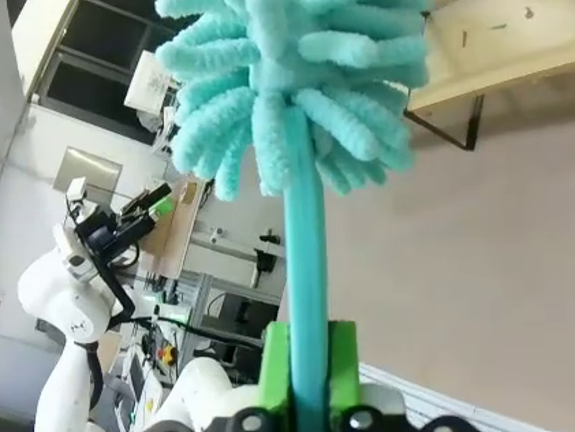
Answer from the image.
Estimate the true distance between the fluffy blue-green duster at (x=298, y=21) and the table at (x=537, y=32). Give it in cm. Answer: about 58cm
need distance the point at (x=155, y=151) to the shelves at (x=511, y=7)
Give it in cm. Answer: about 607cm
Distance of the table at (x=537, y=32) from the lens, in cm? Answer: about 56cm
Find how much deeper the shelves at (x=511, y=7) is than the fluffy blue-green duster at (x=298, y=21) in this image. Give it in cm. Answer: about 50cm
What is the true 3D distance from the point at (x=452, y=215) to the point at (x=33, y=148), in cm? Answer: about 601cm
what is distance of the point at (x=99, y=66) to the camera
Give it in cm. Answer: about 583cm
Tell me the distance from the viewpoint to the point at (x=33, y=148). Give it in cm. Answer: about 566cm
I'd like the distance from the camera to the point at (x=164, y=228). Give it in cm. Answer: about 269cm
